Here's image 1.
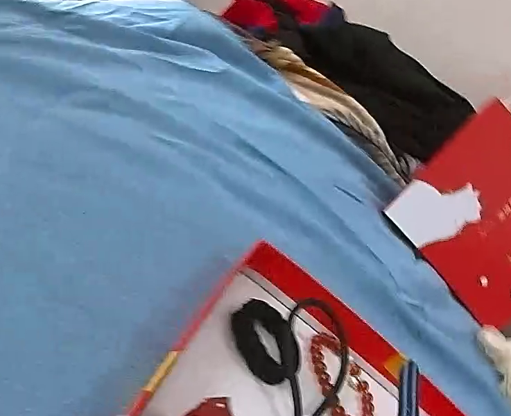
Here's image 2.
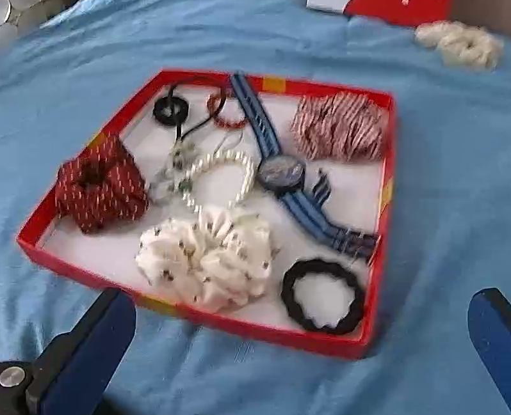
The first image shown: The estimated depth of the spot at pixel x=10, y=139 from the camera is 10 inches.
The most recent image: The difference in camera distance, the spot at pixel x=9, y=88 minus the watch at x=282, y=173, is 7 inches.
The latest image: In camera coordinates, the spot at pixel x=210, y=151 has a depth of 14 inches.
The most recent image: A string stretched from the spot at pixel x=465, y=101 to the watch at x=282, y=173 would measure 10 inches.
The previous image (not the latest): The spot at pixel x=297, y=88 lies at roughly 26 inches from the camera.
